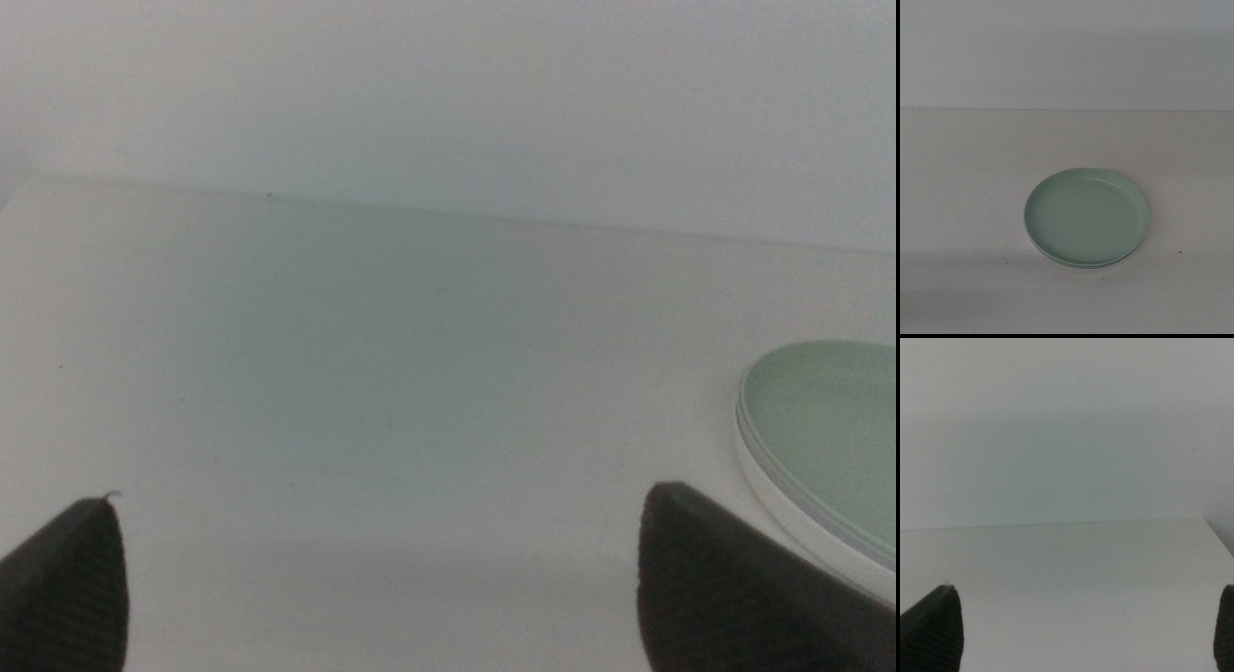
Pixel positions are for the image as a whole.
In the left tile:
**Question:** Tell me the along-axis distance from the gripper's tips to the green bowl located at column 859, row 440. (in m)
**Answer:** 0.290 metres

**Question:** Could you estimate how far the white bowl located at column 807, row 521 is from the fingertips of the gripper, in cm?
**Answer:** 30.9 centimetres

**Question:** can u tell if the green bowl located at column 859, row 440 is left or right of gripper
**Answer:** Right

